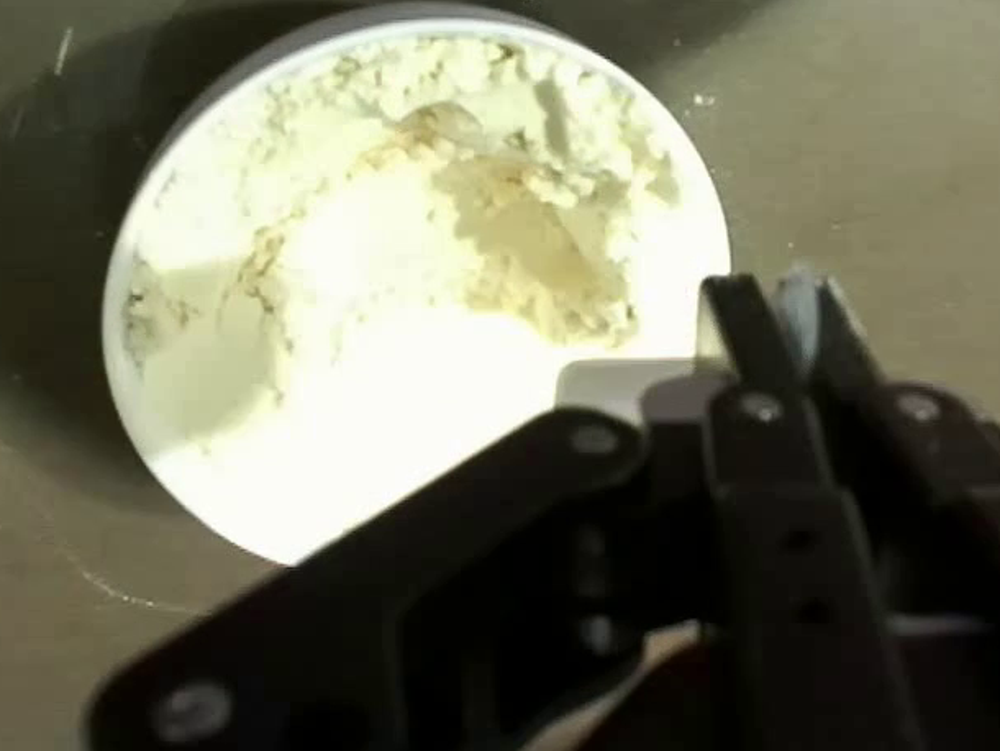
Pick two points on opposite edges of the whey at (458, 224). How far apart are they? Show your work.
Actual size ≈ 14.4 cm
Edges: (145, 389), (659, 120)
Apparent size = sqrt((659 - 145)^2 + (389 - 120)^2) = 580 px
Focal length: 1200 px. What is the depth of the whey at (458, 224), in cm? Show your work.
Depth = focal length * actual size / apparent size = 1200 * 14.4 / 580 = 29.8 cm
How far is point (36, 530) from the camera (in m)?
0.384
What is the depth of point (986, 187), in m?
0.423
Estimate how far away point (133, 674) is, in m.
0.090
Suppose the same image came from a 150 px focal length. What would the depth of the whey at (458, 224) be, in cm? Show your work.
Depth = focal length * actual size / apparent size = 150 * 14.4 / 580 = 3.7 cm
